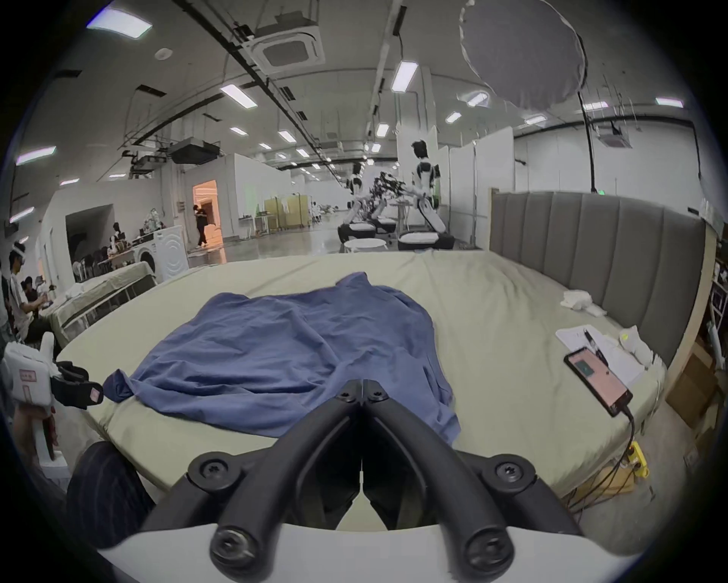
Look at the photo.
Operator: How far does the camera sit from the spot at pixel (489, 137)? A rough figure will do. Tell me briefly.
Robot: Approximately 2.2 meters.
Operator: Please tell me the depth of the spot at pixel (497, 249) as seen from the camera. A rough figure will do. Tell me briefly.
Robot: Around 1.0 meters.
Operator: the depth at the spot at pixel (493, 183)? A rough figure will do. Tell me briefly.
Robot: It's 2.4 meters away.
Operator: The spot at pixel (434, 198) or the spot at pixel (542, 211): which one is nearer the camera? Tell me briefly.
Robot: Going with the spot at pixel (542, 211).
Operator: Depth estimate for the spot at pixel (267, 123), please. A rough figure will do. Tell me briefly.
Robot: About 6.0 meters.
Operator: From this vantage point, how far off is the spot at pixel (356, 303)? A rough figure will do. Tell me briefly.
Robot: It's roughly 0.5 meters from the lens.
Operator: How far does the spot at pixel (267, 123) sit from the spot at pixel (489, 137)? A rough figure will do. Tell me briefly.
Robot: Approximately 7.9 meters.
Operator: Based on this photo, what's the distance between the spot at pixel (493, 183) and the spot at pixel (542, 211)? A rough figure will do. Tell me briefly.
Robot: They're about 2.3 meters apart.
